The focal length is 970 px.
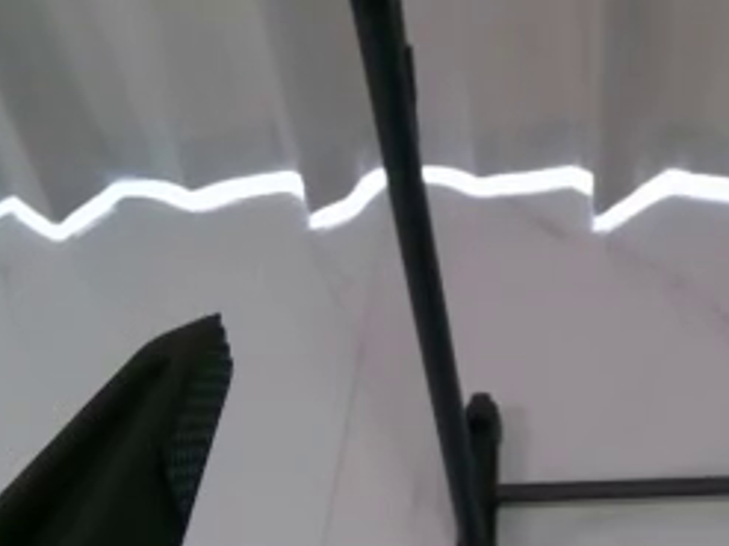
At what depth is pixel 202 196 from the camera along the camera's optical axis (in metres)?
1.428

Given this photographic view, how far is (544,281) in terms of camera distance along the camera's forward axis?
119.1cm

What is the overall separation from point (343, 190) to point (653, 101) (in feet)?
1.436

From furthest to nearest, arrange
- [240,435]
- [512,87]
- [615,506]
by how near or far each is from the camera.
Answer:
[512,87]
[240,435]
[615,506]

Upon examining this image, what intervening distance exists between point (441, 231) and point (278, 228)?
23.2 centimetres

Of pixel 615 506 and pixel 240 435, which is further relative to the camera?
pixel 240 435

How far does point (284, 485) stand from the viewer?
39.69 inches

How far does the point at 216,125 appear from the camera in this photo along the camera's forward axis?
4.474 feet

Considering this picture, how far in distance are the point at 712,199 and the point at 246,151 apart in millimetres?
645

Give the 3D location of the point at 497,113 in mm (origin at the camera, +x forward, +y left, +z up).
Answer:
(1278, -182, 211)

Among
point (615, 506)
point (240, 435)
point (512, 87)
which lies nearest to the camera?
point (615, 506)

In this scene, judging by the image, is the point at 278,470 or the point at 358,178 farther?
the point at 358,178

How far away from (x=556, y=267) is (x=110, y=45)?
645 mm

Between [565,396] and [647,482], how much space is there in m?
0.155

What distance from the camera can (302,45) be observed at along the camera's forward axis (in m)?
1.263

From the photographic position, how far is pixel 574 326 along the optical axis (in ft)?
3.670

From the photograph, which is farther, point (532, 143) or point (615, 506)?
point (532, 143)

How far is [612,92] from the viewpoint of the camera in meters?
1.208

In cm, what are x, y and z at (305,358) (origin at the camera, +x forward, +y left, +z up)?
(115.4, 6.4, -10.3)

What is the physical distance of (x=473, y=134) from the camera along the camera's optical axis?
4.269 feet

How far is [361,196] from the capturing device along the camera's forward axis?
1357mm

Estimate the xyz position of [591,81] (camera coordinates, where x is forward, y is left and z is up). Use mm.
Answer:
(1208, -293, 244)

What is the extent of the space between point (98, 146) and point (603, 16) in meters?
0.718
